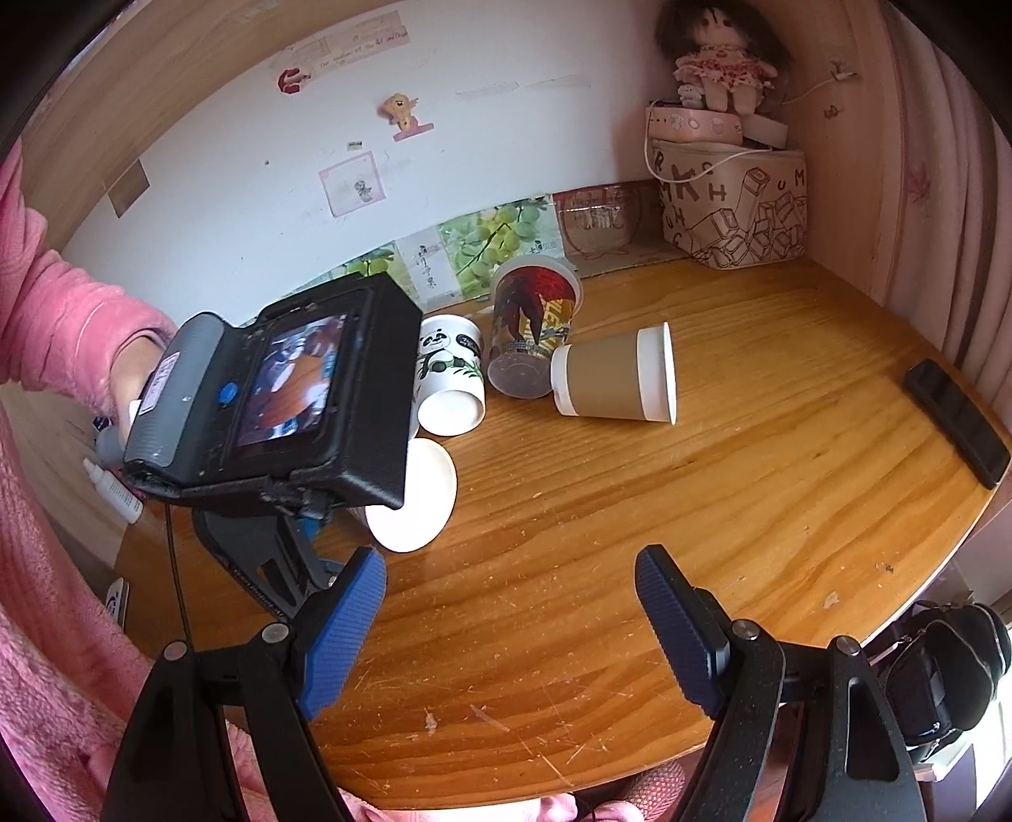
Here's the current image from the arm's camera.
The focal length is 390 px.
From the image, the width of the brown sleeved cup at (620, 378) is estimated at 6 centimetres.
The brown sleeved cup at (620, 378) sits 25 centimetres from the camera.
